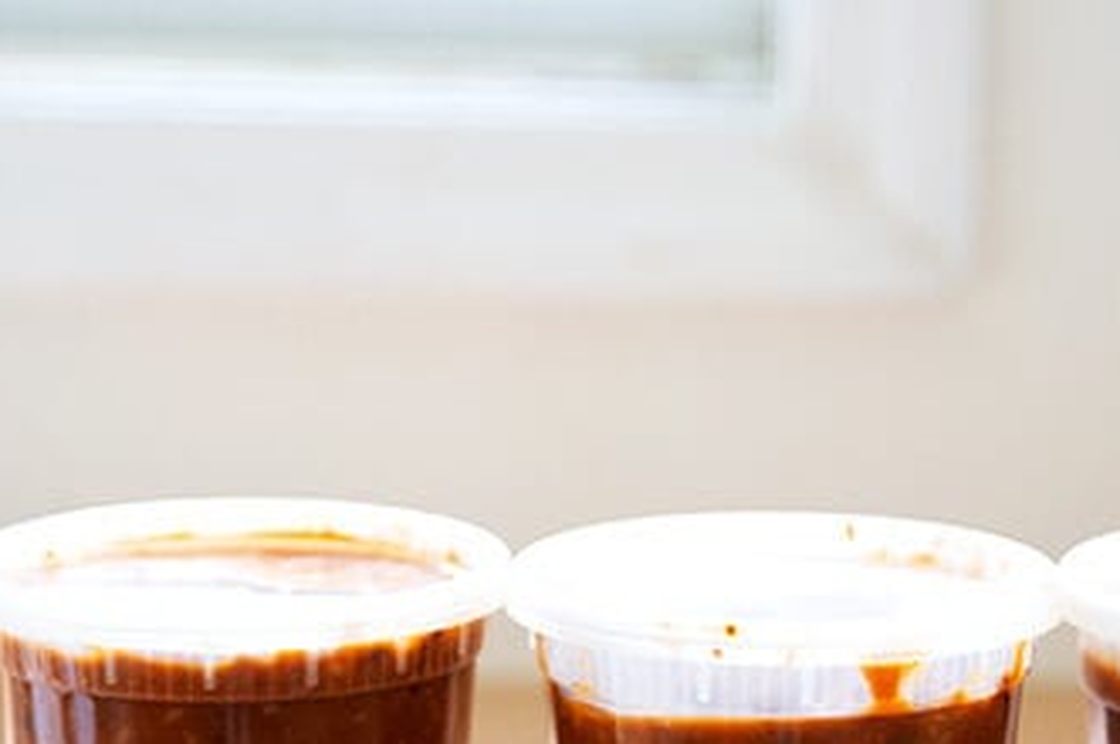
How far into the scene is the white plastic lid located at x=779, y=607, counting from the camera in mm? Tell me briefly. In camera coordinates, the white plastic lid located at x=779, y=607 has a depth of 992 mm.
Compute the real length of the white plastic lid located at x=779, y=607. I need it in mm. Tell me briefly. A ruler laid along the white plastic lid located at x=779, y=607 would read about 117 mm.
